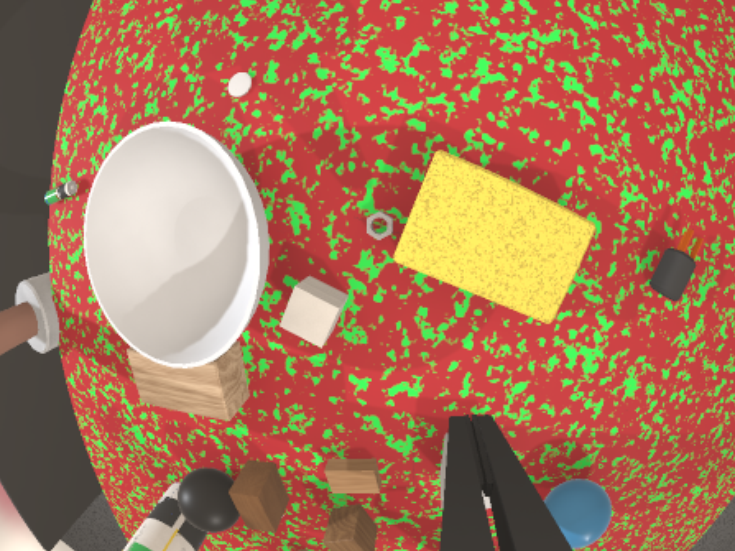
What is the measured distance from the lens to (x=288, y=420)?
27.6 cm

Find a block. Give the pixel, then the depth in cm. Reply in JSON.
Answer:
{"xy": [313, 310], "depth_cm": 21.8}

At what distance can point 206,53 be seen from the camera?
0.221 metres

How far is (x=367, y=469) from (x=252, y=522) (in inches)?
4.95

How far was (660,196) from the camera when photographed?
0.191m

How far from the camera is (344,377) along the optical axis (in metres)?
0.258

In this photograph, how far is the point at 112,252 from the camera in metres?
0.225

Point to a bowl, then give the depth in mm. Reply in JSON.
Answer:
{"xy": [176, 244], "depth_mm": 253}

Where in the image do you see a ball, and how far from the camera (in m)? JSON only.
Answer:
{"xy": [579, 510], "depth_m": 0.202}

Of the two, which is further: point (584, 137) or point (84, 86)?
point (84, 86)

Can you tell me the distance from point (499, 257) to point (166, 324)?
23.5 centimetres

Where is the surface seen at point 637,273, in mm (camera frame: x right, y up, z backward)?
(196, 4, -207)

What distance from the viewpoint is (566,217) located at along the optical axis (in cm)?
17.6

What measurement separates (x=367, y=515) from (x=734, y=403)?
406 millimetres

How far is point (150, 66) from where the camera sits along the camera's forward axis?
0.754 ft

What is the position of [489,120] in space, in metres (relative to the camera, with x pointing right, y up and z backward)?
(0.075, 0.101, -0.204)

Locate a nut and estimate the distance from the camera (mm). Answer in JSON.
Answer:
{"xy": [370, 226], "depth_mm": 223}

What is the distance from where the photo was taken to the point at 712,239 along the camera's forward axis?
0.613 feet

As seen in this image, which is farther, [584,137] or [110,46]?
[110,46]

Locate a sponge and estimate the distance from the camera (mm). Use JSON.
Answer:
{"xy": [494, 237], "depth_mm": 186}

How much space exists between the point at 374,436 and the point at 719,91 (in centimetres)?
41.6

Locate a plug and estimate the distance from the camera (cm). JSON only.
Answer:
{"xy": [676, 268], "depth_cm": 17.8}
